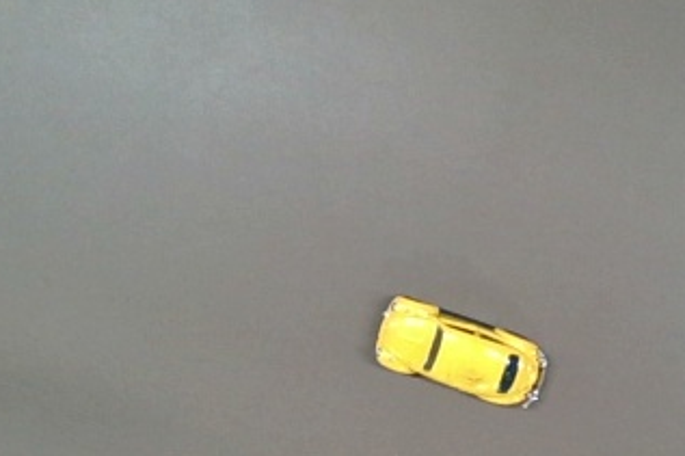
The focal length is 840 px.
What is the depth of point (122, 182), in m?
0.564
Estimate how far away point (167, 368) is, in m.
0.573
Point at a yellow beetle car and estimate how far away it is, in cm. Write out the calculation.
Location: (493, 364)
Edge pixels: (381, 327), (541, 380)
Size in pixels = √((541 - 381)² + (380 - 327)²) = 169 px
Physical size ≈ 10.8 cm
Distance from the camera = focal length · physical size / size in pixels = 840 · 10.8 / 169 = 53.7 cm
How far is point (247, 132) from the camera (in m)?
0.556
